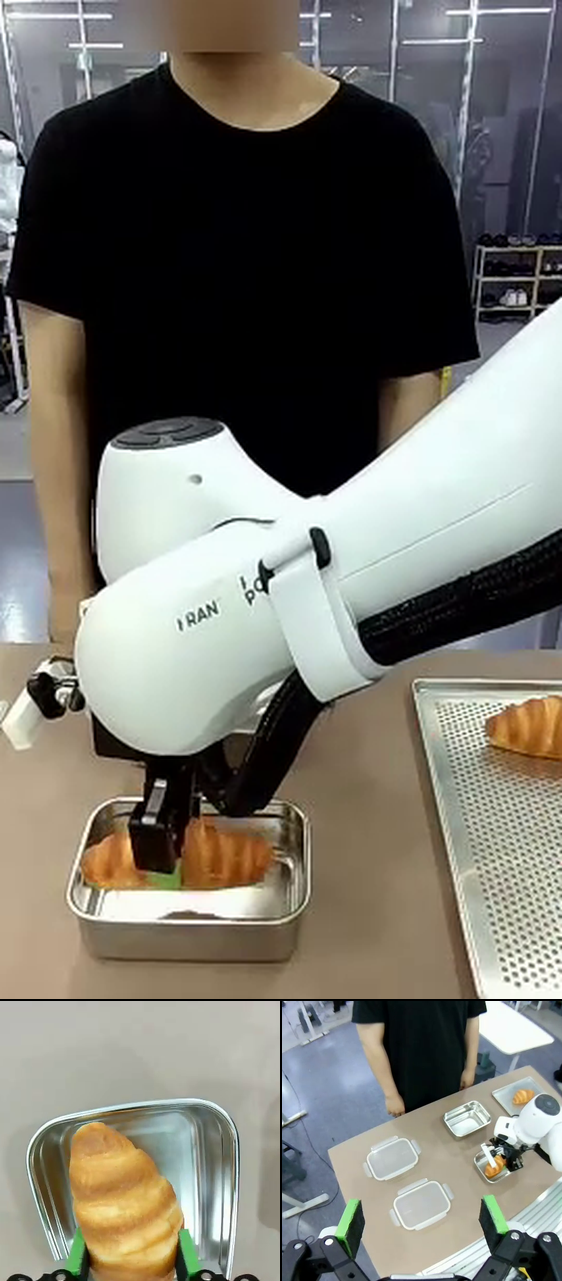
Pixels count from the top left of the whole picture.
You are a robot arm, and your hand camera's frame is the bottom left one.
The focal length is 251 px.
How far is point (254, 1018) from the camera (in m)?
0.16
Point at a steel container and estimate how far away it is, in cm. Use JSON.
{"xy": [215, 1174], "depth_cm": 18.1}
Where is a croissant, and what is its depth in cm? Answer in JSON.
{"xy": [121, 1208], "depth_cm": 11.2}
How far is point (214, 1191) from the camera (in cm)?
18.2
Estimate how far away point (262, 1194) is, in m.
0.22
